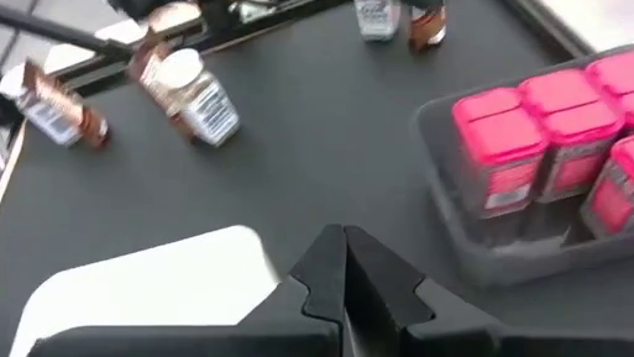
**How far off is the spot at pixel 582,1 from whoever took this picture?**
165.8 centimetres

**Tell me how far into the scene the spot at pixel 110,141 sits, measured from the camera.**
53.5 centimetres

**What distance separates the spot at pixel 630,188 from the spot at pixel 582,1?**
182.9 centimetres

